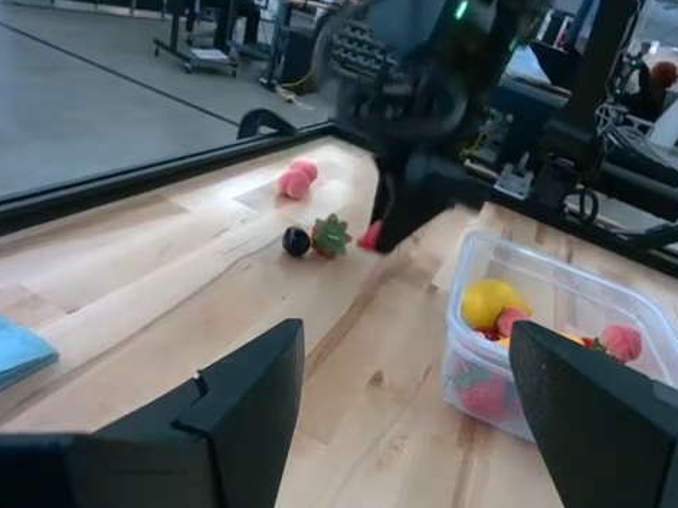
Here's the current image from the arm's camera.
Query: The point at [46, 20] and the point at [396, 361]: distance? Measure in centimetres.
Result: Just about 484.2 cm.
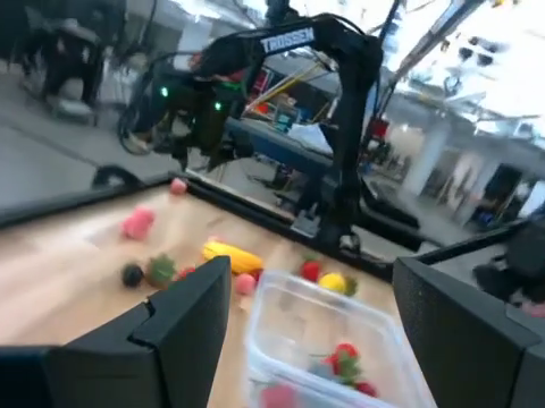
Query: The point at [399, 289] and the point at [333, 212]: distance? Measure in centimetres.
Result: Just about 67.5 cm.
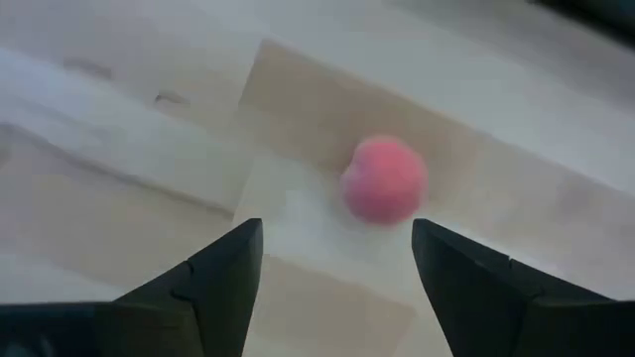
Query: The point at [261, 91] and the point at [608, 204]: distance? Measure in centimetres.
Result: Just about 17.0 cm.
